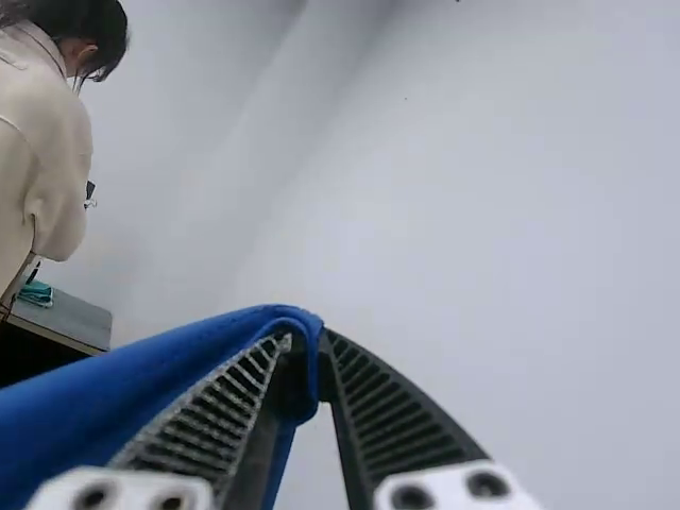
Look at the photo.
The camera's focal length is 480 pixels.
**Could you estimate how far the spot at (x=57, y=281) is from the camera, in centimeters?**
146.1

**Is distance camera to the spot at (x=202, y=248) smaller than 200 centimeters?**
Yep

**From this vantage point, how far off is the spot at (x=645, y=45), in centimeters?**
68.3

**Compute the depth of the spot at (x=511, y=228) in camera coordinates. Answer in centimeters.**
70.4

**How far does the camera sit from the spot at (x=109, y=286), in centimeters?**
147.1

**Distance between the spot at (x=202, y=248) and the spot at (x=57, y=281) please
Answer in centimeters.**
44.7

